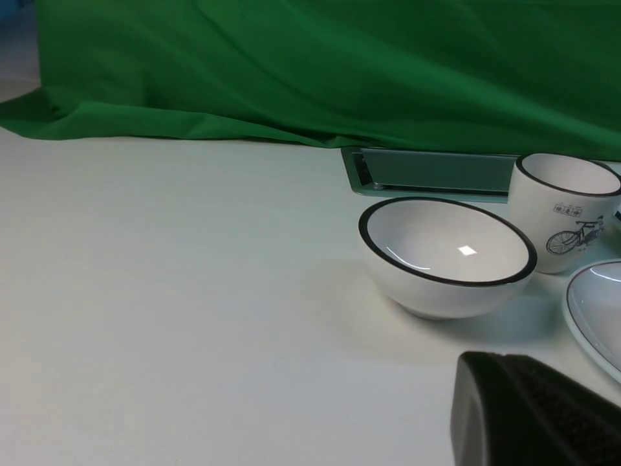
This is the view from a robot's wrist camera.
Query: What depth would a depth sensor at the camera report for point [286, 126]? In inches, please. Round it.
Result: Roughly 26 inches.
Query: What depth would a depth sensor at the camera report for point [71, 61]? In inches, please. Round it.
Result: Roughly 23 inches.
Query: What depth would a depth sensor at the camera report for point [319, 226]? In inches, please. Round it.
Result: Roughly 19 inches.
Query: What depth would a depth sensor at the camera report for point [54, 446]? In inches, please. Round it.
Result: Roughly 11 inches.
